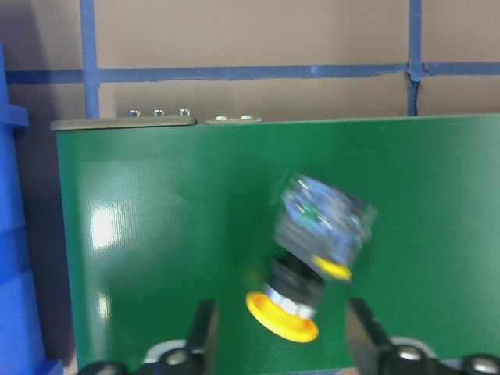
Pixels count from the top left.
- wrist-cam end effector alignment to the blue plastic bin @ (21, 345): left by 0.17 m / down by 0.06 m
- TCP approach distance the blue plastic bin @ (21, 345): 0.08 m
